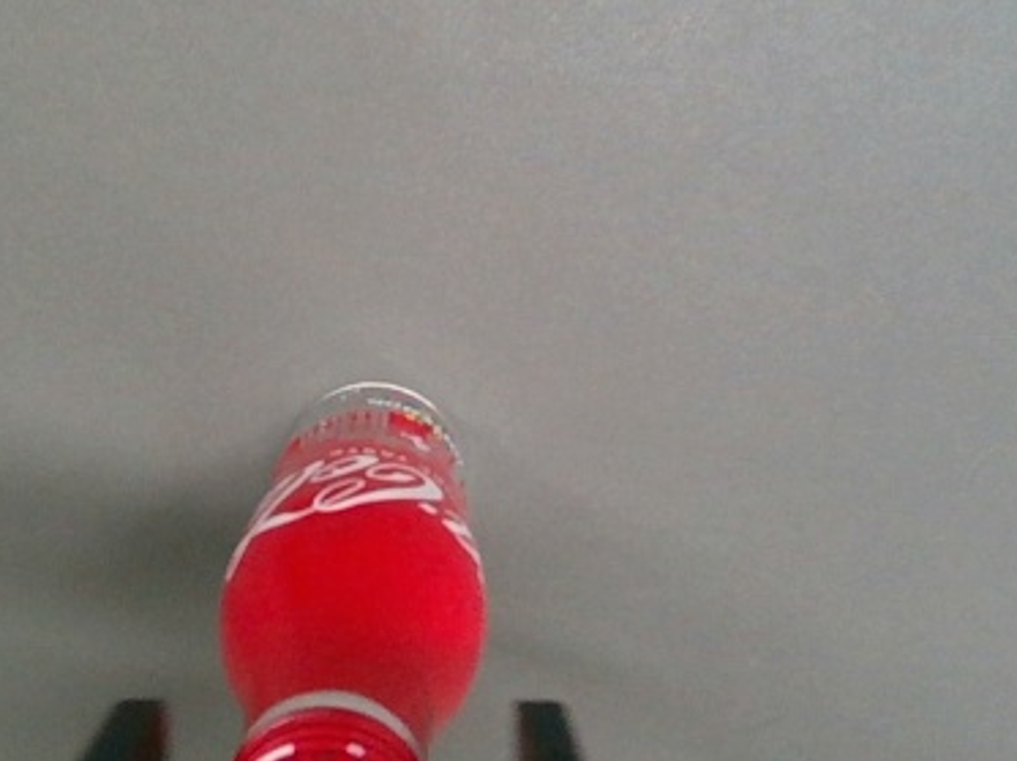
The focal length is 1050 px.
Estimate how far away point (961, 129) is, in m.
0.288
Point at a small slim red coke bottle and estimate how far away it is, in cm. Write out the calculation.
Location: (353, 601)
Edge pixels: (226, 668), (474, 674)
Size in pixels = √((474 - 226)² + (674 - 668)²) = 248 px
Real size ≈ 4.1 cm
Depth = focal length · real size / size in pixels = 1050 · 4.1 / 248 = 17.4 cm
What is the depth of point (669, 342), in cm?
30.0
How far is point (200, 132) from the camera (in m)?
0.288
